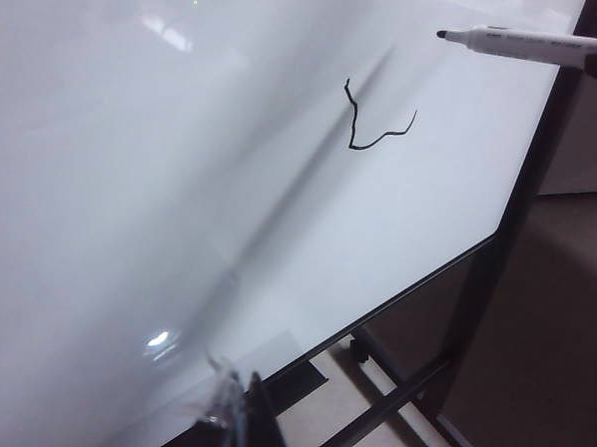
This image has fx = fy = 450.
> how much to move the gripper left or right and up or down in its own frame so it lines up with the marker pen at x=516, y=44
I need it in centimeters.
You'd move 13.0 cm right and 3.8 cm up.
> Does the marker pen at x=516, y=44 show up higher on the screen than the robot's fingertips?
Yes.
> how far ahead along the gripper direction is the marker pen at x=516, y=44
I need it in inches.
The marker pen at x=516, y=44 is 7.5 in ahead.
